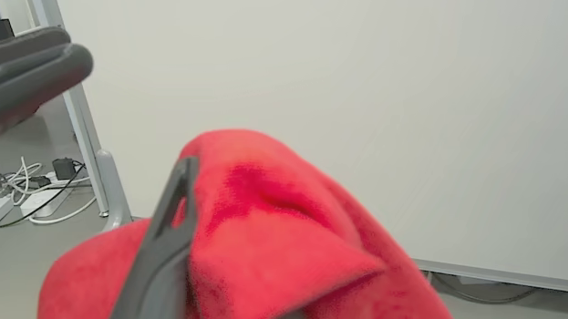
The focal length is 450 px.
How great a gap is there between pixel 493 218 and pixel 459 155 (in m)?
0.108

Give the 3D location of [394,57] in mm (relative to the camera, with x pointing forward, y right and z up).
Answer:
(617, 143, 135)

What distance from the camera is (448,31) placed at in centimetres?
58.2

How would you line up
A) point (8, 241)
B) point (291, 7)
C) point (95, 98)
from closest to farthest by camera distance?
point (291, 7)
point (95, 98)
point (8, 241)

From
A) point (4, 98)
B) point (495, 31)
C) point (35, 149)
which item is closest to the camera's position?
point (4, 98)

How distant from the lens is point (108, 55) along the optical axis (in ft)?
2.522

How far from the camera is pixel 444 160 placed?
663 mm

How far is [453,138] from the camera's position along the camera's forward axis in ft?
2.113

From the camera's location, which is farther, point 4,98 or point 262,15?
point 262,15

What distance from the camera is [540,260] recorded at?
2.252ft

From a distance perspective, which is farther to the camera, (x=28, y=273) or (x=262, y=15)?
(x=28, y=273)

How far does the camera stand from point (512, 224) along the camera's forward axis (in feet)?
2.215

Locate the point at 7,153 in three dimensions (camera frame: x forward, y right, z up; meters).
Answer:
(1.649, -1.115, 0.021)

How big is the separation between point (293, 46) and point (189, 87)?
0.202 m

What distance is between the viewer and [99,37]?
2.487 ft

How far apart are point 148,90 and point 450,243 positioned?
1.827 feet

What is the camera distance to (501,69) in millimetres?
584

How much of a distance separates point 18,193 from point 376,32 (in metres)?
1.191

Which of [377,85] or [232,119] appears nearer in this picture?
[377,85]

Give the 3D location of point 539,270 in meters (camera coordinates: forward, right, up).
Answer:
(0.695, 0.360, -0.158)

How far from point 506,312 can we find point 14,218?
1190 mm

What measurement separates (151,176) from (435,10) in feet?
1.917

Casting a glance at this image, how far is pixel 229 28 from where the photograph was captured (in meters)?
0.670
